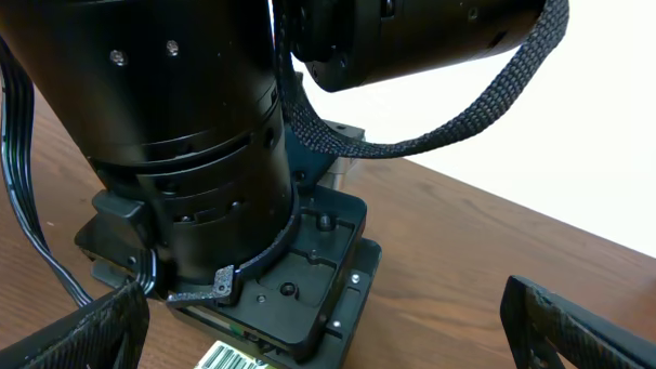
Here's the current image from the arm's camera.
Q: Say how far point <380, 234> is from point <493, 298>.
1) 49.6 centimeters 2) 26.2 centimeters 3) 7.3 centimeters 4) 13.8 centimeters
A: 4
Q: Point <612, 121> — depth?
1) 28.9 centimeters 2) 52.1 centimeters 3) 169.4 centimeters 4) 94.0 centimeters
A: 2
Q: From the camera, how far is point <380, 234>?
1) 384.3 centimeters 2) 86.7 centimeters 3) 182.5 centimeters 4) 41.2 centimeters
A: 4
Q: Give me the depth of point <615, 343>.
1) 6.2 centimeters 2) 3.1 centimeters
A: 1
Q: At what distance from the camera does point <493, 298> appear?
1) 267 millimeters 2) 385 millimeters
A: 2
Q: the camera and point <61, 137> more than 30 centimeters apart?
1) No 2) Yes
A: 2
